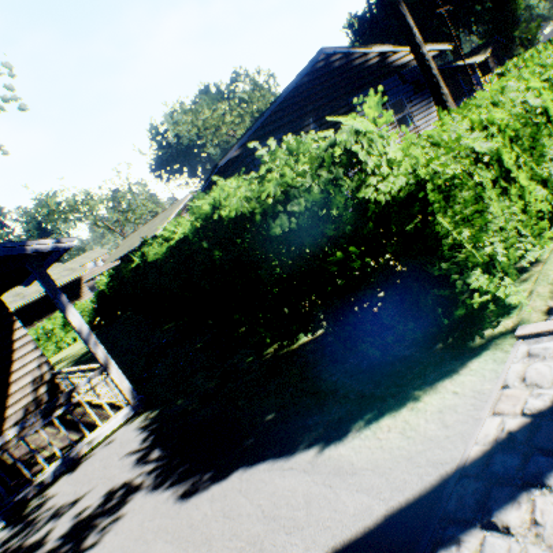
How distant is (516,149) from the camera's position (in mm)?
5762

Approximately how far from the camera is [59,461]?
8.70 metres

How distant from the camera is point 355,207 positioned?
4.58 meters

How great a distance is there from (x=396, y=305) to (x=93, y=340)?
670cm

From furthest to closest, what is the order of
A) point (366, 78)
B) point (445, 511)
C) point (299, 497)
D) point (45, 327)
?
point (45, 327) > point (366, 78) > point (299, 497) > point (445, 511)

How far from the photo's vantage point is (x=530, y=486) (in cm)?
279

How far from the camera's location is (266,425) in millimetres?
5876

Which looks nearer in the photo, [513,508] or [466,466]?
[513,508]

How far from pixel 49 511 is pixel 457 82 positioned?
237ft

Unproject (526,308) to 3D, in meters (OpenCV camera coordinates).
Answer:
(2.67, 0.34, 4.34)

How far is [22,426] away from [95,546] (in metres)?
3.75

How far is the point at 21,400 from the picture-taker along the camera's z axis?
42.3ft

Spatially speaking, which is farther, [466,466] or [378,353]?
[378,353]

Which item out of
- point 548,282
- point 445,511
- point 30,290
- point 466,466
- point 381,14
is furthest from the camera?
point 381,14

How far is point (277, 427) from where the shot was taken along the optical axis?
5.64 metres

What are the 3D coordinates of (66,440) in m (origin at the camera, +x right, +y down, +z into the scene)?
(-4.41, 3.51, 10.29)

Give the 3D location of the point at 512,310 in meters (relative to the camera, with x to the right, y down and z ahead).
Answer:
(2.84, 0.40, 4.90)

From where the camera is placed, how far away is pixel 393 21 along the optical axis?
61.4m

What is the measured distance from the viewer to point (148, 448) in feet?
24.5

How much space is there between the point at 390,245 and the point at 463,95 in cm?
7059

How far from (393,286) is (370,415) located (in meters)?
1.45

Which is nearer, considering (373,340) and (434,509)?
(434,509)

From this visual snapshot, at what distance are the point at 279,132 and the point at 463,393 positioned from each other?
53.0ft
